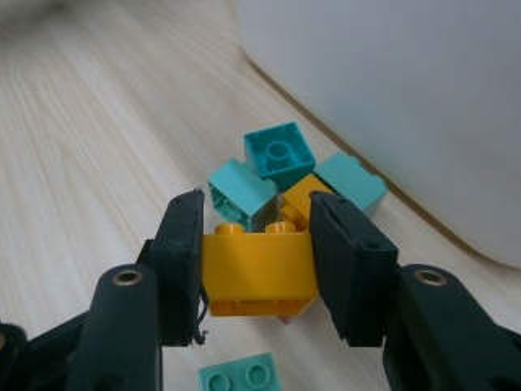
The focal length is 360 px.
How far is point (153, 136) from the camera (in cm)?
24.0
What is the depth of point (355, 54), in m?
0.162
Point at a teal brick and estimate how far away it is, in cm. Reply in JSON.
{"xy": [246, 373], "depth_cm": 13.9}
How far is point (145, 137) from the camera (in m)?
0.240
